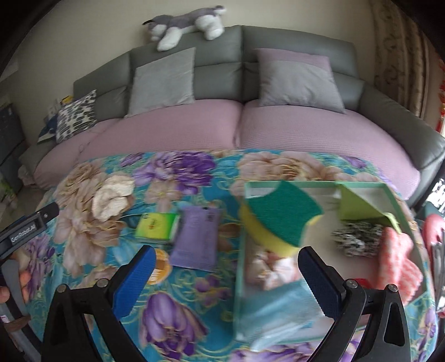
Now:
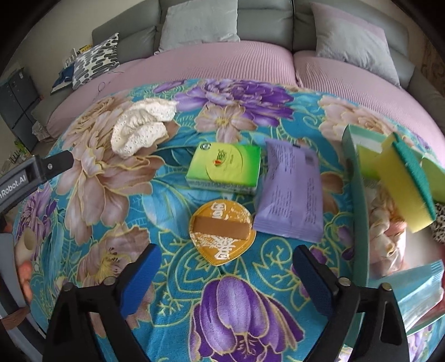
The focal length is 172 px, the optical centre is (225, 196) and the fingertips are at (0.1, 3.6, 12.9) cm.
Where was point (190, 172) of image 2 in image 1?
[137, 233]
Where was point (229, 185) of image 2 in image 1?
[157, 239]
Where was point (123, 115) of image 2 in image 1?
[99, 190]
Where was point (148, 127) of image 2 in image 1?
[115, 201]
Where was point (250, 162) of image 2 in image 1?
[167, 225]
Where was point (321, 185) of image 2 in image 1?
[217, 233]
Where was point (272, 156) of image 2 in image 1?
[183, 219]
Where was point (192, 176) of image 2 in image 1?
[138, 235]
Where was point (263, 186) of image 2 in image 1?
[177, 239]
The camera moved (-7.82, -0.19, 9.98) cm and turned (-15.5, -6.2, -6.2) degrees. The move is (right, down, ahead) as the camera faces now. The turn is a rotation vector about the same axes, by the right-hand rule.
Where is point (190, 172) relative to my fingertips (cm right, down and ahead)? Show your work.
In image 1: (137, 233)
Lens distortion: too large to triangulate
Depth ≈ 14.9 cm
Right of the camera = (x − centre x) × depth / focal length = (190 − 225) × 14.9 / 172 = -3.0 cm
Down from the camera = (y − centre y) × depth / focal length = (172 − 196) × 14.9 / 172 = -2.1 cm
Offset = (right, down, depth) − fingertips = (-3.0, -2.1, 14.9) − (0.1, 3.6, 12.9) = (-3.1, -5.7, 2.0) cm
Between the fingers? no
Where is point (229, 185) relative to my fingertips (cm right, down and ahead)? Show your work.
In image 1: (157, 239)
Lens distortion: too large to triangulate
Depth ≈ 14.6 cm
Right of the camera = (x − centre x) × depth / focal length = (229 − 225) × 14.6 / 172 = 0.3 cm
Down from the camera = (y − centre y) × depth / focal length = (185 − 196) × 14.6 / 172 = -0.9 cm
Offset = (right, down, depth) − fingertips = (0.3, -0.9, 14.6) − (0.1, 3.6, 12.9) = (0.2, -4.5, 1.7) cm
Between the fingers? no
